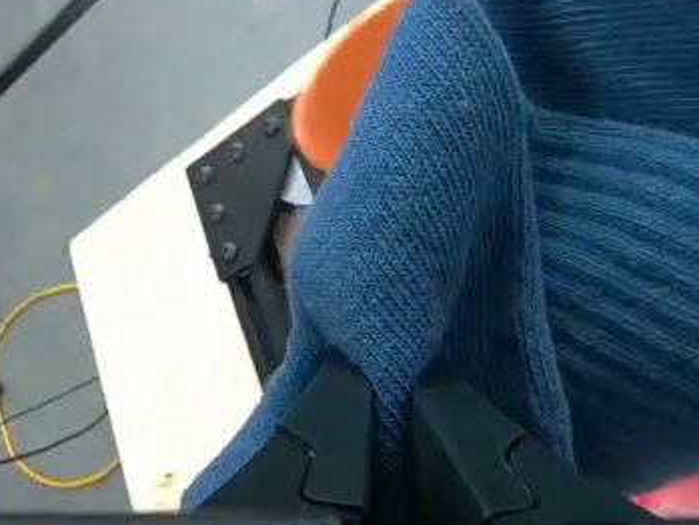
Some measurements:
I want to know how far the point at (113,31) is from the camera.
Approx. 1715 mm
Let me know whether the point at (295,379) is farther from the camera than 200 mm. Return a boolean.
False
How far off is the point at (635,439) from whoever took this picture?
Approx. 108 mm
How much distance lies between the point at (113,31) and the point at (157,121), point to point?
Approx. 351 mm
Estimate the camera's range to the point at (157,121).
Approx. 1568 mm
